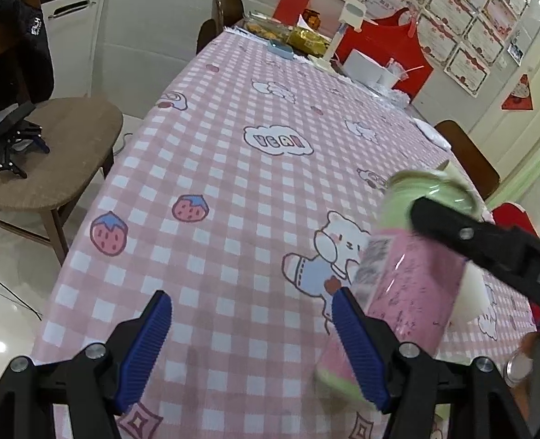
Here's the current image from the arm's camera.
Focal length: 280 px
depth of pixel <378, 57>
Answer:
93.8 centimeters
depth of pixel <237, 163>
Answer:
27.0 centimeters
depth of pixel <143, 27>
Answer:
99.4 centimeters
depth of pixel <434, 304>
Answer:
12.3 centimeters
depth of pixel <242, 120>
Answer:
32.9 centimeters
depth of pixel <390, 70>
Answer:
81.8 centimeters
dist pixel <390, 70> to pixel <378, 57>?
Answer:
17.8 centimeters
